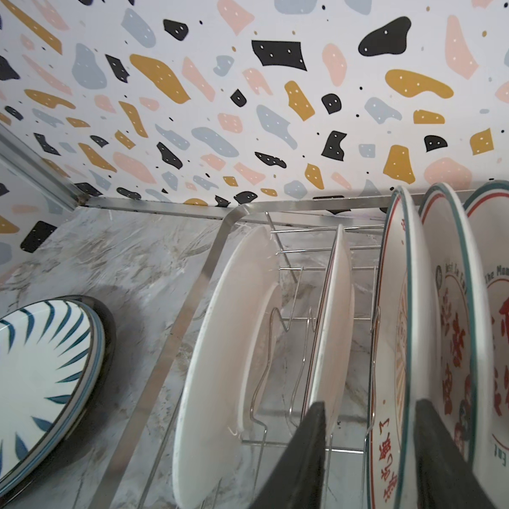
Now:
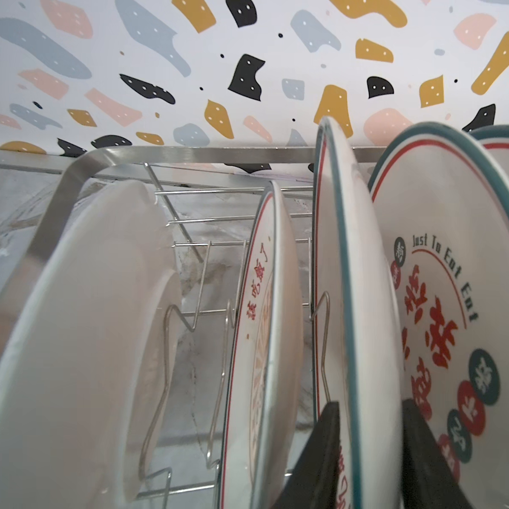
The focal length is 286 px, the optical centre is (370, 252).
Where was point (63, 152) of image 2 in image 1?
[217, 204]
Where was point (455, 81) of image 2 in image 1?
[502, 131]
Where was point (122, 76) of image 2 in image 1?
[255, 153]
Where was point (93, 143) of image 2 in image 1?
[235, 197]
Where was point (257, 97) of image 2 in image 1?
[341, 159]
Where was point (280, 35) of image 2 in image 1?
[357, 115]
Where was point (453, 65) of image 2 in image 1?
[498, 119]
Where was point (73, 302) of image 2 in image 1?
[232, 292]
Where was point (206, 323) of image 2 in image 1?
[296, 328]
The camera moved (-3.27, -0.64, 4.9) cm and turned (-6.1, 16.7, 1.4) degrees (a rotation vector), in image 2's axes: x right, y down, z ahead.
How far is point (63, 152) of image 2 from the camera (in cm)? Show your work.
Match in image 1: (217, 204)
Lens distortion: small, but non-square pixels can throw off triangulation
Depth: about 34.4 cm
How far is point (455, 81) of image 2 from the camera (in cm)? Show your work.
Match in image 1: (502, 131)
Lens distortion: small, but non-square pixels can throw off triangulation
Depth: about 26.2 cm
